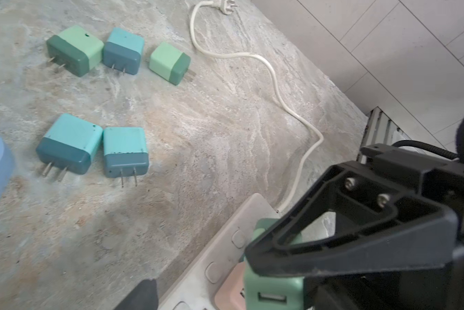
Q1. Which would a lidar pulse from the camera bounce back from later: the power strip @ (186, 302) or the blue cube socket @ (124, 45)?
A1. The blue cube socket

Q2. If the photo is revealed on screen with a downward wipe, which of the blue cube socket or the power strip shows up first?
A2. The blue cube socket

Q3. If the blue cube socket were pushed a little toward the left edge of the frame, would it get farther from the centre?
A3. Yes

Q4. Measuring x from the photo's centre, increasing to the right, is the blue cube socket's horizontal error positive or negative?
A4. Negative

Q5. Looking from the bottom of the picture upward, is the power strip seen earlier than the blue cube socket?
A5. Yes

